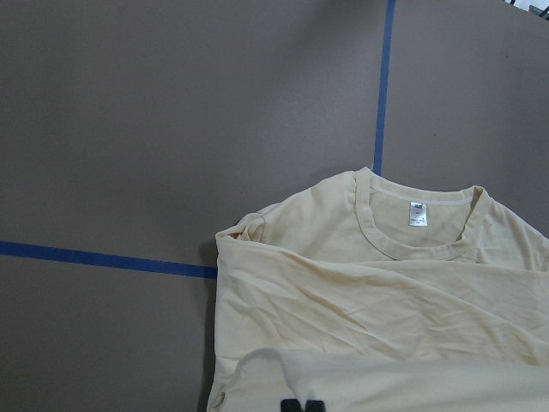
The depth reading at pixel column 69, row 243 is 31.8 cm.
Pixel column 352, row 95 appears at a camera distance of 43.0 cm.
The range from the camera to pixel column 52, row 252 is 31.3 cm.
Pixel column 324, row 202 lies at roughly 39.1 cm from the camera.
